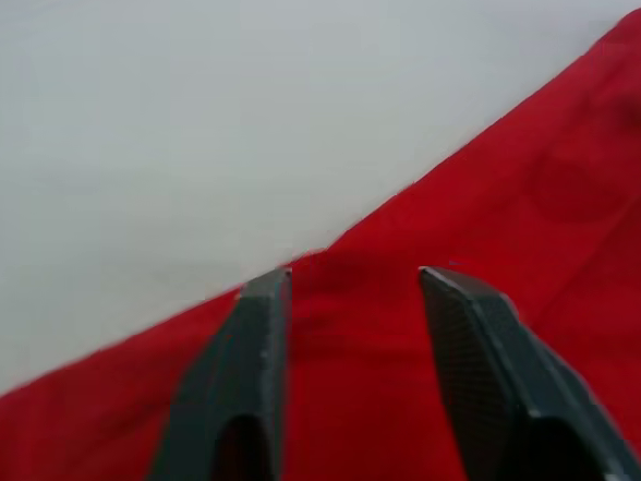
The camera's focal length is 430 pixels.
**Question:** Estimate the camera's range to the spot at pixel <635, 72>.
**Answer:** 0.206 m.

**Question:** What distance separates the spot at pixel <184, 384> from the camera?
**Answer:** The spot at pixel <184, 384> sits about 0.061 m away.

**Question:** Check which of the spot at pixel <493, 365> and the spot at pixel <439, 301> is farther from the camera.
**Answer:** That would be the spot at pixel <439, 301>.

**Question:** How far is the spot at pixel <494, 299> from me, looking through this camera?
**Answer:** The camera is 0.072 m from the spot at pixel <494, 299>.

**Question:** Please tell me the depth of the spot at pixel <209, 350> as seen from the camera.
**Answer:** Depth: 0.066 m.

